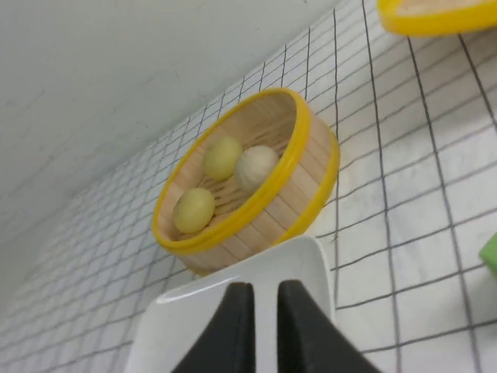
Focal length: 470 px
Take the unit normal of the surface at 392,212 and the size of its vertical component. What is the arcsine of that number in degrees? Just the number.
90
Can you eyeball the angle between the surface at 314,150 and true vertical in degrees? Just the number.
2
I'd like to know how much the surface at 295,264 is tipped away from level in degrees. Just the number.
30
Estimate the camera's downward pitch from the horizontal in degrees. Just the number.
28
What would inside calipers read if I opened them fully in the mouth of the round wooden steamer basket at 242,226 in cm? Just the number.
20.2
